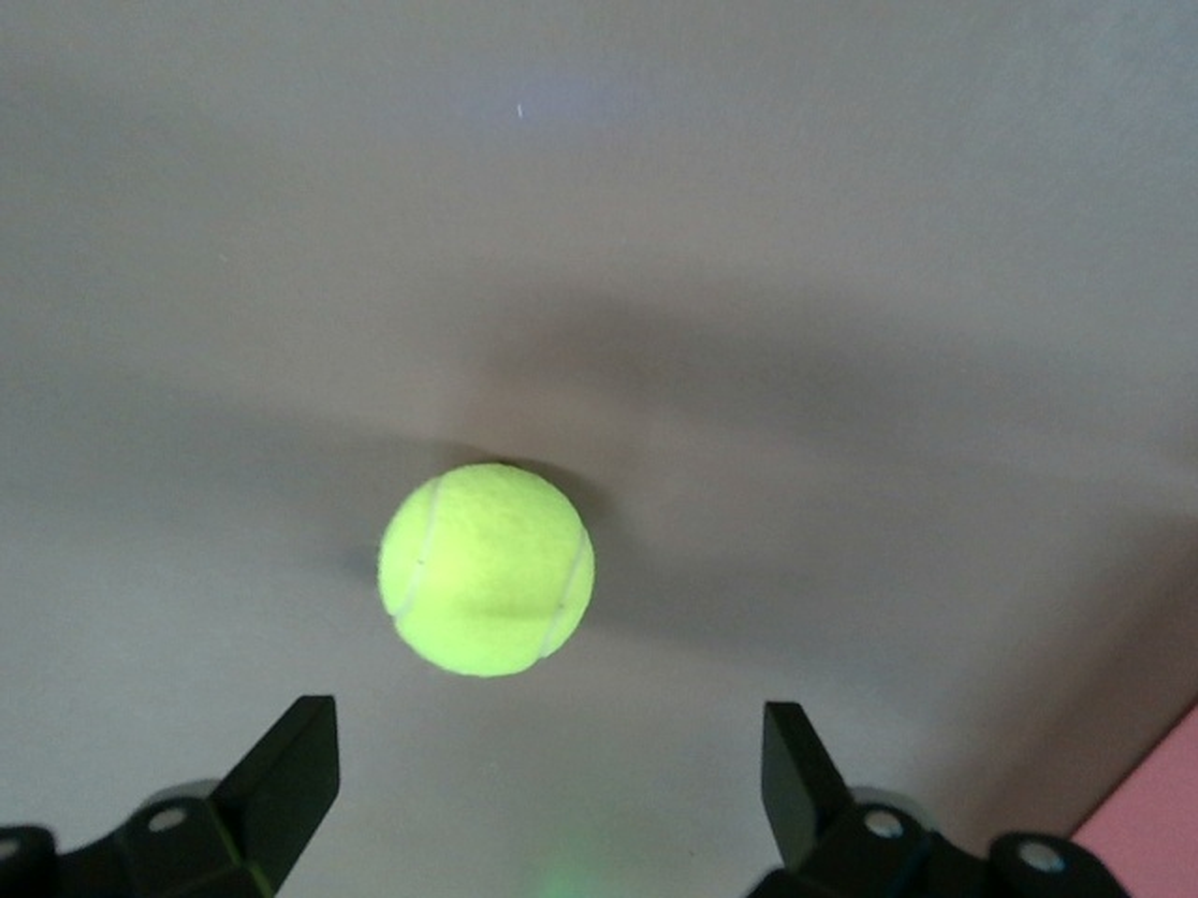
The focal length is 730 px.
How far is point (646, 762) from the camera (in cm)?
27.3
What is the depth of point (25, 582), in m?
0.233
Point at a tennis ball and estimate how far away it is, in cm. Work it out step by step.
Location: (487, 569)
Opposite edges: (391, 618), (582, 523)
Size in pixels = √((582 - 391)² + (618 - 523)²) = 213 px
Physical size ≈ 5.7 cm
Depth = focal length × physical size / size in pixels = 730 × 5.7 / 213 = 19.5 cm
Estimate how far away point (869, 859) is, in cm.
9.7
